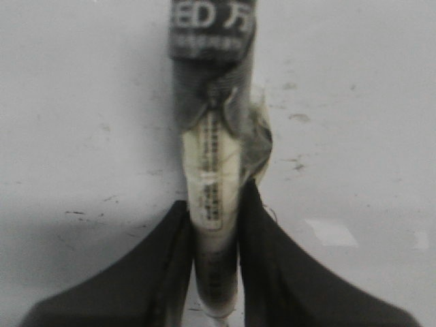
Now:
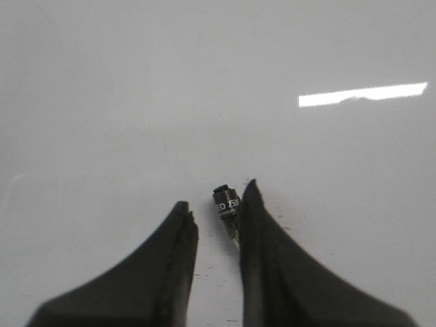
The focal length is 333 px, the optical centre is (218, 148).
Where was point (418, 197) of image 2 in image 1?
out of view
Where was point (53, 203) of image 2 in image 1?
out of view
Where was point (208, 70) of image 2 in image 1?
out of view
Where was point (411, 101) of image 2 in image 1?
out of view
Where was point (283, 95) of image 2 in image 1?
out of view
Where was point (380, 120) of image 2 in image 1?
out of view
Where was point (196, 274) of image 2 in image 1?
[83, 209]
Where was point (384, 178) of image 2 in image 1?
out of view
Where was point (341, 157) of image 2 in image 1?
out of view
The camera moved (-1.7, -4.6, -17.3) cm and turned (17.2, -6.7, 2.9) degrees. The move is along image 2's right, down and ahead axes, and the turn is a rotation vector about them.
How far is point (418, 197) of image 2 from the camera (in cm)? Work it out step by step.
Match in image 1: out of view, so can't triangulate
Estimated depth ≈ 26.4 cm
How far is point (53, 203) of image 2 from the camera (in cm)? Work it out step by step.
Match in image 1: out of view, so can't triangulate
Estimated depth ≈ 31.2 cm
